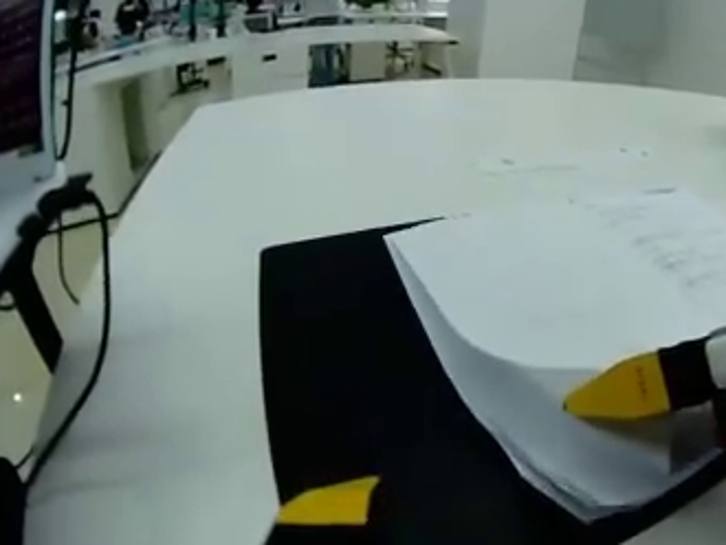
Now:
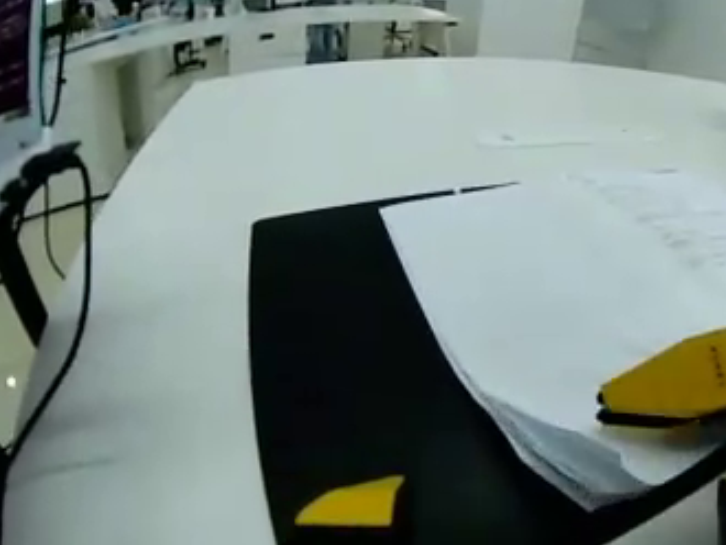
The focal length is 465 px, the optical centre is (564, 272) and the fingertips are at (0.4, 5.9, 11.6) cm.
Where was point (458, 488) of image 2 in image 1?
[462, 504]
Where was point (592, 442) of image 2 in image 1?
[586, 456]
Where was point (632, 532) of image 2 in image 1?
[630, 541]
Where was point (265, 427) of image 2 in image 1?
[279, 448]
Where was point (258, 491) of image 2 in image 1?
[273, 507]
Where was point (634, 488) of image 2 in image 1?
[630, 500]
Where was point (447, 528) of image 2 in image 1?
[452, 540]
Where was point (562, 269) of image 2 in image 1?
[561, 292]
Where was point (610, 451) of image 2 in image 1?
[603, 464]
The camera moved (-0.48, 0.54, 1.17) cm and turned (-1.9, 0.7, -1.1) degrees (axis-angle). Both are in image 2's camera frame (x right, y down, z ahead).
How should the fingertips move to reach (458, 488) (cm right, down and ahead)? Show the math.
Same point in image 1: (462, 504)
Lens distortion: too large to triangulate
Depth by eye ≈ 18.3 cm
Right of the camera ≈ -4.6 cm
Down from the camera ≈ 9.4 cm
From the fingertips = (right, down, depth) − fingertips = (-4.6, 9.4, 18.3) − (0.4, 5.9, 11.6) = (-5.0, 3.5, 6.7) cm
Is that point where the fingertips would close? no
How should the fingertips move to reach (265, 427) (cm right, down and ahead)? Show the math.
Same point in image 1: (279, 448)
Lens distortion: too large to triangulate
Depth by eye ≈ 18.2 cm
Right of the camera ≈ -14.5 cm
Down from the camera ≈ 7.5 cm
From the fingertips = (right, down, depth) − fingertips = (-14.5, 7.5, 18.2) − (0.4, 5.9, 11.6) = (-14.9, 1.6, 6.6) cm
Is that point where the fingertips would close? no
